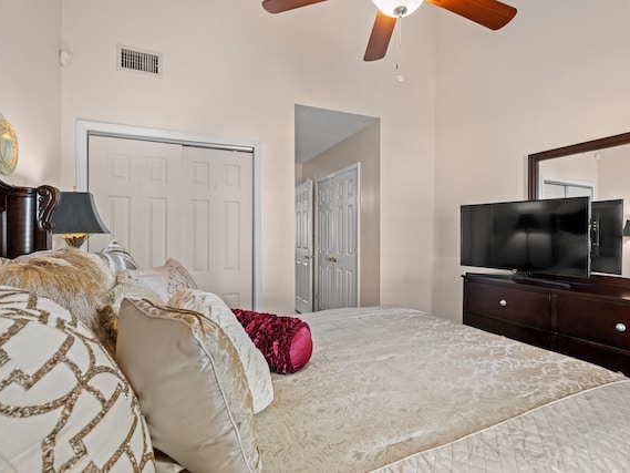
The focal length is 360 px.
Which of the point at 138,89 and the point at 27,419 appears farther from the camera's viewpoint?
the point at 138,89

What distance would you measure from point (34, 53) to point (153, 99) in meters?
0.81

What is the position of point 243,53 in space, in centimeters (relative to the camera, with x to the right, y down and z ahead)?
(-61, -156, 314)

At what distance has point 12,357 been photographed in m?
0.46

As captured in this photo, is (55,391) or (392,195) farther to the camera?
(392,195)

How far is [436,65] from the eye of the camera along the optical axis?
3.79 meters

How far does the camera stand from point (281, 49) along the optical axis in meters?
3.26

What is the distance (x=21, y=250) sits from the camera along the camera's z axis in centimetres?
169

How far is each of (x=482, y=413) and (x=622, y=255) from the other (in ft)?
6.60

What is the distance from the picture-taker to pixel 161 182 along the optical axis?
2983 millimetres

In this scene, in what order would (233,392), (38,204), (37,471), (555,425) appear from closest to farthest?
(37,471), (233,392), (555,425), (38,204)

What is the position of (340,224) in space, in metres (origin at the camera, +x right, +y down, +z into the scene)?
(0.33, -0.15, 4.54)

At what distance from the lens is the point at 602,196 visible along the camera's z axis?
91.6 inches

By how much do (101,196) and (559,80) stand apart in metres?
3.57

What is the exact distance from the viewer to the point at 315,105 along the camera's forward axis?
337cm

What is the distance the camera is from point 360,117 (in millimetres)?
3605

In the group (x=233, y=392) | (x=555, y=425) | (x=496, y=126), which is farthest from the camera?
(x=496, y=126)

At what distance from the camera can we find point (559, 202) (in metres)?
2.36

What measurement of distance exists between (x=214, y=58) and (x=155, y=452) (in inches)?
120

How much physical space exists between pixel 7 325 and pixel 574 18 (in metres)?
3.53

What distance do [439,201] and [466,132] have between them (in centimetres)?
73

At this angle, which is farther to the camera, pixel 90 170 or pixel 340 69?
pixel 340 69

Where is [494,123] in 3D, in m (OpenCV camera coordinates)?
(1.60, -1.01, 3.17)
